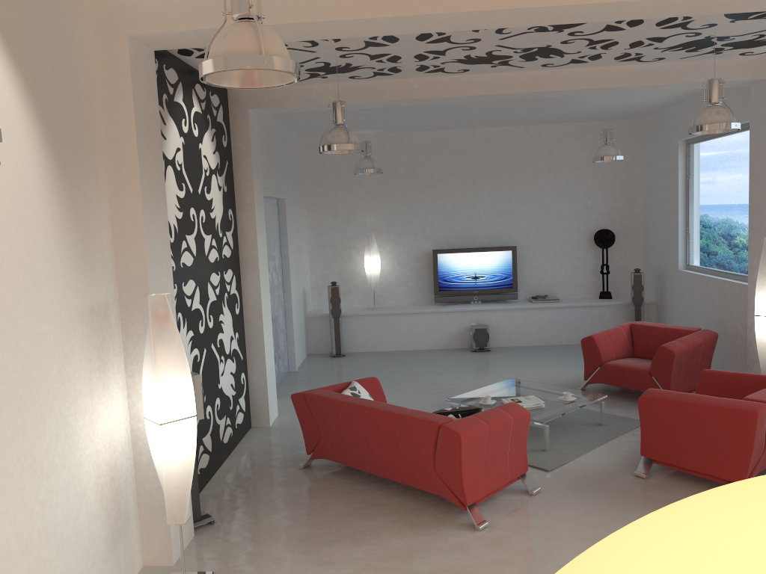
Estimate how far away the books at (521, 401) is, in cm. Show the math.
Edge pixels: (502, 403), (541, 399)
Physical size ≈ 37.7 cm
Size in the image = √((541 − 502)² + (403 − 399)²) = 39 px
Focal length ≈ 660 px
Distance = focal length × physical size / size in the image = 660 × 37.7 / 39 = 638.0 cm
